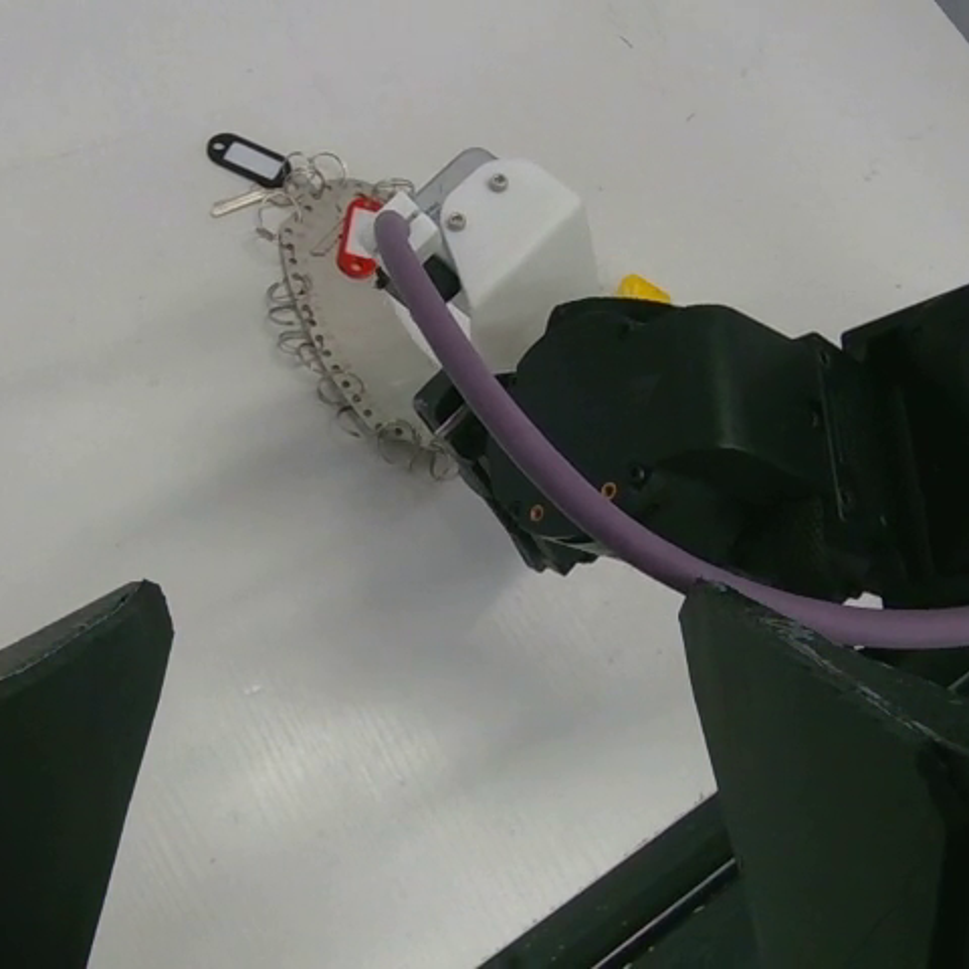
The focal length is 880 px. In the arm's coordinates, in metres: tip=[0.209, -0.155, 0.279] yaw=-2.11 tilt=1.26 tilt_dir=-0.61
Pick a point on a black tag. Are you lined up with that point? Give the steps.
Black tag: at (239, 152)
Going straight down, the gripper lands at: (298, 744)
Offset right in the image ≈ -0.054 m
Offset up in the image ≈ 0.314 m
Image right, in the arm's axes = (cos(yaw), sin(yaw)) = (cos(-2.11), sin(-2.11)) = (-0.513, -0.858)
Image up, in the arm's axes = (-sin(yaw), cos(yaw)) = (0.858, -0.513)
Move = offset right · image right + offset up · image up = -0.054 · (-0.513, -0.858) + 0.314 · (0.858, -0.513) = (0.297, -0.115) m
New position = tip + move = (0.209, -0.155) + (0.297, -0.115) = (0.506, -0.270) m
Length of the move = √(0.297² + (-0.115)²) = 0.318 m
Lined up (within 0.02 m)? 0.318 ≥ 0.02, so no
